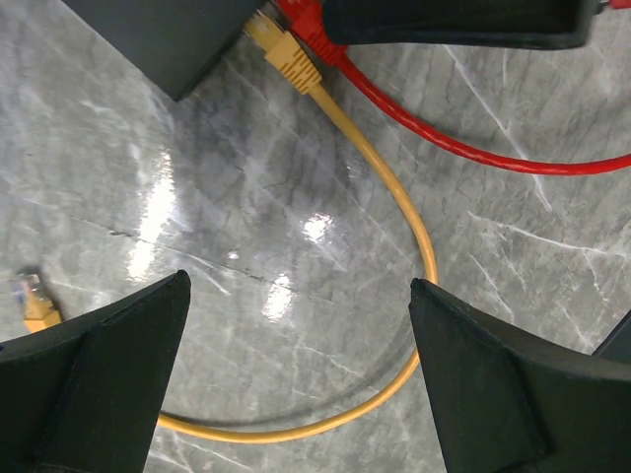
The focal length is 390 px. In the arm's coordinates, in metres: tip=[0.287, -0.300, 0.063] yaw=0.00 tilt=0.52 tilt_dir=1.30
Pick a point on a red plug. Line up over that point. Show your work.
Red plug: pixel (312, 33)
Spot straight below the gripper: (288, 236)
Error right in the image ~ 0.009 m
Error up in the image ~ 0.091 m
Image right, in the arm's axes = (cos(yaw), sin(yaw)) = (cos(0.00), sin(0.00)) = (1.000, 0.000)
Image up, in the arm's axes = (-sin(yaw), cos(yaw)) = (0.000, 1.000)
Move = error right * image right + error up * image up = 0.009 * (1.000, 0.000) + 0.091 * (0.000, 1.000) = (0.009, 0.091) m
Goal = tip + move = (0.287, -0.300) + (0.009, 0.091) = (0.296, -0.209) m
Distance to move = sqrt(0.009**2 + 0.091**2) = 0.091 m
Lined up before the move (within 0.02 m)? 0.091 >= 0.02, so no
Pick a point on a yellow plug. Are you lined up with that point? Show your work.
Yellow plug: pixel (286, 54)
Spot straight below the gripper: (288, 236)
Error right in the image ~ -0.001 m
Error up in the image ~ 0.083 m
Image right, in the arm's axes = (cos(yaw), sin(yaw)) = (cos(0.00), sin(0.00)) = (1.000, 0.000)
Image up, in the arm's axes = (-sin(yaw), cos(yaw)) = (0.000, 1.000)
Move = error right * image right + error up * image up = -0.001 * (1.000, 0.000) + 0.083 * (0.000, 1.000) = (-0.001, 0.083) m
Goal = tip + move = (0.287, -0.300) + (-0.001, 0.083) = (0.286, -0.217) m
Distance to move = sqrt((-0.001)**2 + 0.083**2) = 0.083 m
Lined up (within 0.02 m)? 0.083 >= 0.02, so no
